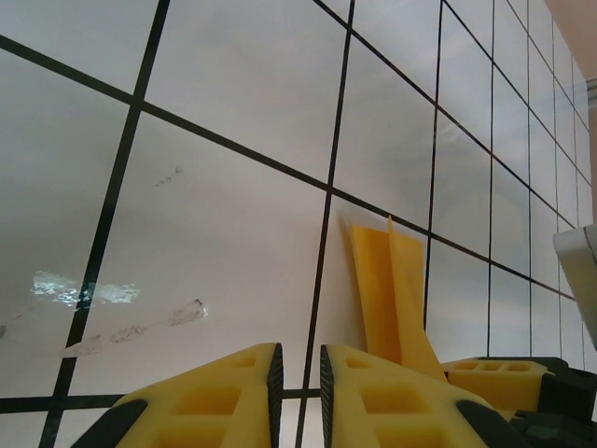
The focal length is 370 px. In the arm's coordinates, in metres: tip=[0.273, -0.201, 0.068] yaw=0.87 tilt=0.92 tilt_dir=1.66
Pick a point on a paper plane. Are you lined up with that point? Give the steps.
Paper plane: at (387, 288)
Going straight down, the gripper lands at: (193, 334)
Offset right in the picture ≈ 0.118 m
Offset up in the picture ≈ 0.014 m
Picture right, in the arm's axes = (cos(yaw), sin(yaw)) = (cos(0.87), sin(0.87)) = (0.645, 0.764)
Picture up, in the arm's axes = (-sin(yaw), cos(yaw)) = (-0.764, 0.645)
Move = offset right · picture right + offset up · picture up = 0.118 · (0.645, 0.764) + 0.014 · (-0.764, 0.645) = (0.065, 0.099) m
Goal = tip + move = (0.273, -0.201) + (0.065, 0.099) = (0.338, -0.102) m
Distance to move = √(0.065² + 0.099²) = 0.118 m
Lined up (within 0.02 m)? 0.118 ≥ 0.02, so no
